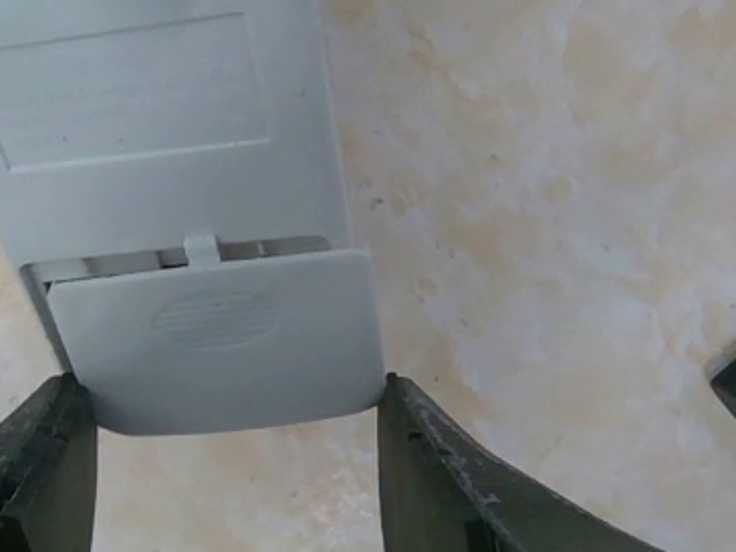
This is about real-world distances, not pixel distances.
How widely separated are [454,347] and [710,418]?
0.282 ft

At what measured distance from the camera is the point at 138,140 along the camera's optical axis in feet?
0.367

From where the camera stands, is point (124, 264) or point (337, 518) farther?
point (337, 518)

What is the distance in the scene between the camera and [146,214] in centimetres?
11.9

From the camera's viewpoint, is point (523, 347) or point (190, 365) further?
point (523, 347)

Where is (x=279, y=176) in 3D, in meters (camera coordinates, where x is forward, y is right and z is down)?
(0.116, -0.012, -0.013)

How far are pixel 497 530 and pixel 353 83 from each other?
0.206m

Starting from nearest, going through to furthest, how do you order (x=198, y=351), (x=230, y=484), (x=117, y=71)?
(x=117, y=71) < (x=198, y=351) < (x=230, y=484)

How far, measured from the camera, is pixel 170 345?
13.1 centimetres

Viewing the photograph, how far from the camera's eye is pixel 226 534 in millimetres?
275

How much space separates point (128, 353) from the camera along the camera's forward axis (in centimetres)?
13.1

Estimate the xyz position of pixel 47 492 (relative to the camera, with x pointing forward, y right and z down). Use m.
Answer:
(0.095, -0.036, 0.025)

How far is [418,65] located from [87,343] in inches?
6.88

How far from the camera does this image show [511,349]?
0.284 m

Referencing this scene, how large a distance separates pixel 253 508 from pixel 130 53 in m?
0.199

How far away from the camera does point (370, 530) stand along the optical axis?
281 mm

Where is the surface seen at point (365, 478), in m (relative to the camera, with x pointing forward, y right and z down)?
(0.280, -0.002, 0.064)

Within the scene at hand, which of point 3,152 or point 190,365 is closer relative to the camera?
point 3,152

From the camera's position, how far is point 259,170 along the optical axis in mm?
115

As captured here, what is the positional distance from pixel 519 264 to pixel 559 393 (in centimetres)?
4.3

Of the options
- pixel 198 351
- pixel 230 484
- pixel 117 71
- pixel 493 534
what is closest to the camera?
pixel 493 534

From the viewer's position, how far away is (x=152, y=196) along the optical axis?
117 millimetres

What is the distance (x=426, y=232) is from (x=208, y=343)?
15.5 cm
